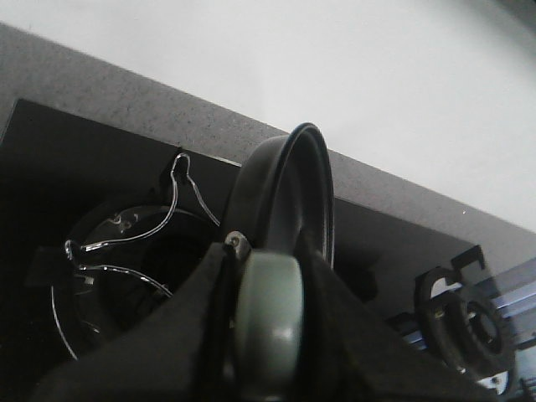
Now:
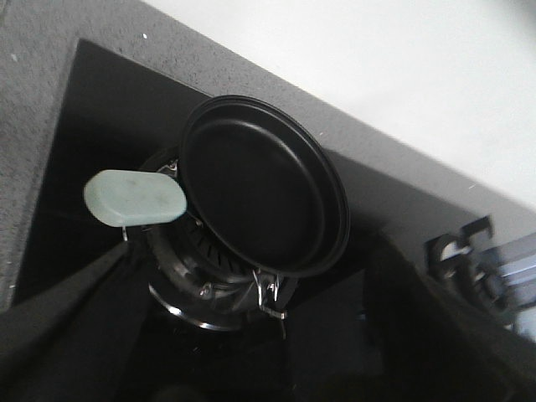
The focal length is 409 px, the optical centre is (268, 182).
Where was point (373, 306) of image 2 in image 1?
on the gripper
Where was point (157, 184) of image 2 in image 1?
moved
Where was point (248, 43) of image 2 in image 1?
[207, 87]
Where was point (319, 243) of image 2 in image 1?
hidden
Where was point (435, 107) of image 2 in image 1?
[411, 134]
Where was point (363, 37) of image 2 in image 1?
[323, 70]
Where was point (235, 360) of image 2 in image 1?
out of view
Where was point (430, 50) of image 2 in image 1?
[395, 77]
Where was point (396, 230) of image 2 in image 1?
[382, 267]
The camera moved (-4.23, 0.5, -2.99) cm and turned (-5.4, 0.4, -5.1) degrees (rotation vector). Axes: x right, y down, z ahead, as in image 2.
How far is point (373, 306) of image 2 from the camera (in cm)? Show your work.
Match in image 1: it moves with the camera, so can't triangulate
Depth ~ 10.4 cm
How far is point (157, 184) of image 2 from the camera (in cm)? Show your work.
Match in image 1: it moved, so can't triangulate
Depth ~ 23.9 cm
